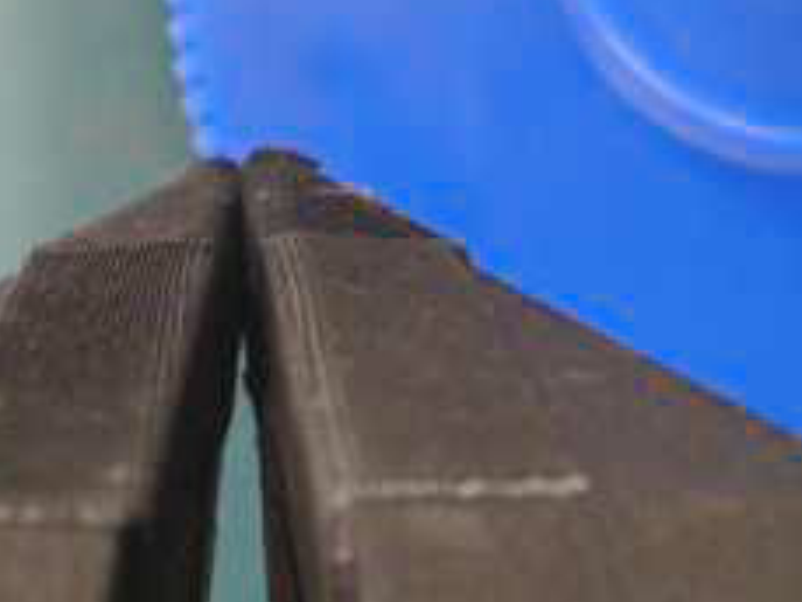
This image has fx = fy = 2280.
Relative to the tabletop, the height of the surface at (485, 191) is five centimetres.
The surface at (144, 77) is zero centimetres above the tabletop.
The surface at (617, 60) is six centimetres above the tabletop.
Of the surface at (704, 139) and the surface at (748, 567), the surface at (748, 567) is higher.
